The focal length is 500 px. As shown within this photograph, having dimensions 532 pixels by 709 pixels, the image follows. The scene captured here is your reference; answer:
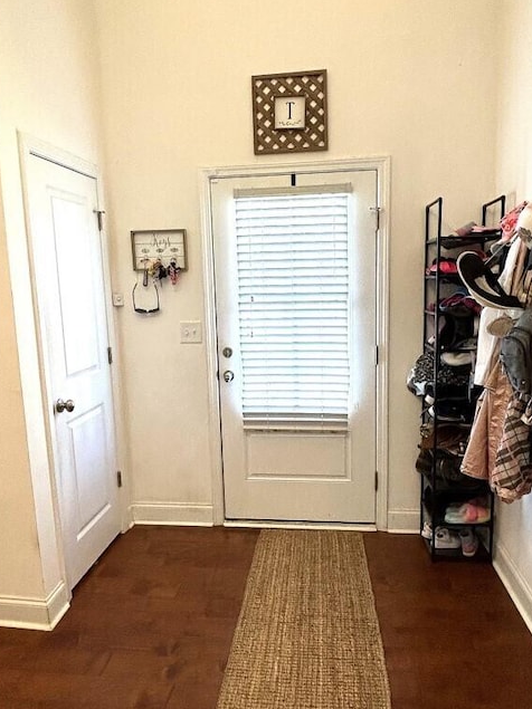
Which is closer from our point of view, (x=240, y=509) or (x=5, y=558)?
(x=5, y=558)

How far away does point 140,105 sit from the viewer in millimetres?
2786

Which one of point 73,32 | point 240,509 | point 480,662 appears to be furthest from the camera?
point 240,509

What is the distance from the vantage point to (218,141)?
276 cm

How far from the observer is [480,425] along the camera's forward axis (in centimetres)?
211

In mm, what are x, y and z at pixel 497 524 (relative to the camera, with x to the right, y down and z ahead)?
(1203, 880, 2562)

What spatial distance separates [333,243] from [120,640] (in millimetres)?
2170

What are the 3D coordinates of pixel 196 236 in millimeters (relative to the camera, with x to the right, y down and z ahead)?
(-400, -682, 2854)

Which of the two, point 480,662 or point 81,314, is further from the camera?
point 81,314

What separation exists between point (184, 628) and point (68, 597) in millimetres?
630

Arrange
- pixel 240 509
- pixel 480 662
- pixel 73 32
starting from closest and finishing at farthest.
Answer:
pixel 480 662, pixel 73 32, pixel 240 509

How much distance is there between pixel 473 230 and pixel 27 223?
1.99 metres

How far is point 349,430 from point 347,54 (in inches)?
80.4

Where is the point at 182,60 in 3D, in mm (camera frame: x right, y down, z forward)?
(-454, -1608, 2714)

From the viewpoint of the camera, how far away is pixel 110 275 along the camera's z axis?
291cm

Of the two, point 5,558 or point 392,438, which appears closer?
point 5,558

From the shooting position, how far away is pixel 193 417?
3031mm

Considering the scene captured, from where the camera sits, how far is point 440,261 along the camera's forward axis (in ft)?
7.75

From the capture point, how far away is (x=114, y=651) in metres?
2.06

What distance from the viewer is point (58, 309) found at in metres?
2.35

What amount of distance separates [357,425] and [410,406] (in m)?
0.32

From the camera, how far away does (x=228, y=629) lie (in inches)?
85.2

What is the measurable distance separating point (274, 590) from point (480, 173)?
238 centimetres
